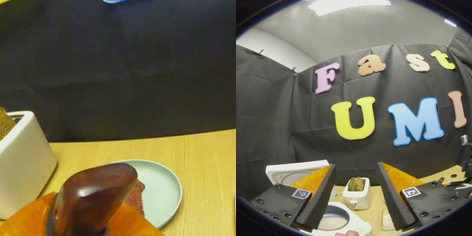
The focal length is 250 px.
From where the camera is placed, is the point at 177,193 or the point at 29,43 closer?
the point at 177,193

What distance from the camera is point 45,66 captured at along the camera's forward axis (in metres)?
0.530

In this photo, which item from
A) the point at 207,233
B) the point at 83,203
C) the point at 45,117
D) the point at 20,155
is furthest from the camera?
the point at 45,117

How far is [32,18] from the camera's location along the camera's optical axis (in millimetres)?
476

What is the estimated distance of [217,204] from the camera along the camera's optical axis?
0.360 metres

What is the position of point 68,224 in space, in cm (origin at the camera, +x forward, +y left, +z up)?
(9.1, 1.8, -5.0)

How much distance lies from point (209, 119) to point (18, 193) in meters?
0.407

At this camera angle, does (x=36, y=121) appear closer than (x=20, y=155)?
No

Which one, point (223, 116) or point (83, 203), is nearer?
point (83, 203)

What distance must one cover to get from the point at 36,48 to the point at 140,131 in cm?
31.6

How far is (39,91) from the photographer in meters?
0.572

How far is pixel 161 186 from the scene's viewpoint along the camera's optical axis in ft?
1.404

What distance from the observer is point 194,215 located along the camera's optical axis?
0.356 m

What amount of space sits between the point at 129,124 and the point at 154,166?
0.139 m

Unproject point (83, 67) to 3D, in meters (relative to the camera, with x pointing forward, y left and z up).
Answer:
(0.509, 0.072, 0.120)

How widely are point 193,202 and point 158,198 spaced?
0.059 m

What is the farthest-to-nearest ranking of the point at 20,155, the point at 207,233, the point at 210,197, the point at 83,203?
the point at 20,155 → the point at 210,197 → the point at 207,233 → the point at 83,203

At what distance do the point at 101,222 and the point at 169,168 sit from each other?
39.3 centimetres

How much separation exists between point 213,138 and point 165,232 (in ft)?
0.816

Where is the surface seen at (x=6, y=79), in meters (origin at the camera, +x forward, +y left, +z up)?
(0.578, 0.281, 0.106)

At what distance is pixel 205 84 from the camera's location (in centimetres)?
45.9

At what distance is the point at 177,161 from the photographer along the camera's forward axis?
476 mm

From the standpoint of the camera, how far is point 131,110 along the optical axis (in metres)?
0.536
